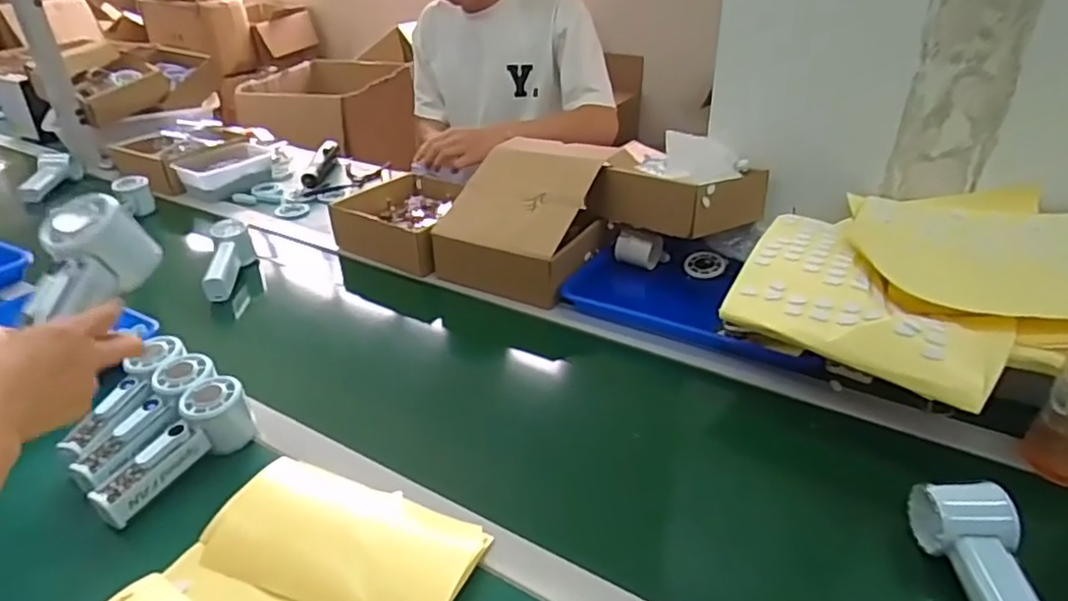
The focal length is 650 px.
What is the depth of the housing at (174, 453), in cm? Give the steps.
Edges: (90, 502), (246, 398)
Actual size ≈ 17.9 cm
Size in pixels = √((246 - 90)² + (502 - 398)²) = 187 px
Distance from the camera = focal length × actual size / size in pixels = 650 × 17.9 / 187 = 62.2 cm
